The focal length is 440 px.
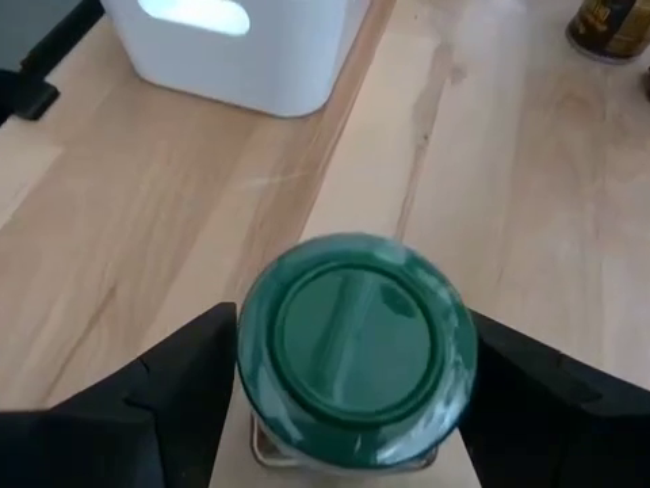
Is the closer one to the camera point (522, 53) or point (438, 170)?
point (438, 170)

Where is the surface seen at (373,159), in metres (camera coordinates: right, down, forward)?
(0.025, -0.045, 0.239)

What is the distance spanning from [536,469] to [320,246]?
0.05 metres

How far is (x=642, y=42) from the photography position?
28.2 centimetres

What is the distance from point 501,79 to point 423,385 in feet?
0.84

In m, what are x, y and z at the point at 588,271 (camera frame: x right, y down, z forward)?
(0.123, 0.013, 0.215)

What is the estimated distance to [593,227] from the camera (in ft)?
0.75

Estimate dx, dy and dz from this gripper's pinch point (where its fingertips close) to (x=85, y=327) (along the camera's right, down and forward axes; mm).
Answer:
(-106, 17, 72)

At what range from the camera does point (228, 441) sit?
16.5 centimetres

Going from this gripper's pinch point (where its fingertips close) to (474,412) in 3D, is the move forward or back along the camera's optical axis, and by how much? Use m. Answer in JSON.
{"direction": "back", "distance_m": 0.024}

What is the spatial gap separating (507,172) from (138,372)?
0.730ft

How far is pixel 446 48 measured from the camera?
289mm

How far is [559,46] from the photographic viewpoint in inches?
11.72

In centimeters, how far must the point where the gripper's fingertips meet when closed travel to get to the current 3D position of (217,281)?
10.1

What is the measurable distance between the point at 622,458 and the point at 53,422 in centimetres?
6.2

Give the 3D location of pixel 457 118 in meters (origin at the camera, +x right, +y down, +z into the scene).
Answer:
(0.075, -0.072, 0.259)

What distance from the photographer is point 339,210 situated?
22.1 cm

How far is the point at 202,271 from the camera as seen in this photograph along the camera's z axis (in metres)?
0.20

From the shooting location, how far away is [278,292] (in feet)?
0.27

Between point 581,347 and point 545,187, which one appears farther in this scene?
point 545,187

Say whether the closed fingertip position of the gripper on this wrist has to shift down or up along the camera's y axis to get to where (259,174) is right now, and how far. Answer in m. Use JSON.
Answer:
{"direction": "up", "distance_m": 0.056}

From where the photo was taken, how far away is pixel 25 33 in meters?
1.44

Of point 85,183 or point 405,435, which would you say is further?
point 85,183

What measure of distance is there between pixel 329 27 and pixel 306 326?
170 millimetres

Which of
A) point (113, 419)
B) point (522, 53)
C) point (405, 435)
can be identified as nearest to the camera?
point (113, 419)

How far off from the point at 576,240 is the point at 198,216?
186 millimetres

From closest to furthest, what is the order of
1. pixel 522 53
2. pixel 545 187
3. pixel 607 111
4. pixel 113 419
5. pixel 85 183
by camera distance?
1. pixel 113 419
2. pixel 85 183
3. pixel 545 187
4. pixel 607 111
5. pixel 522 53
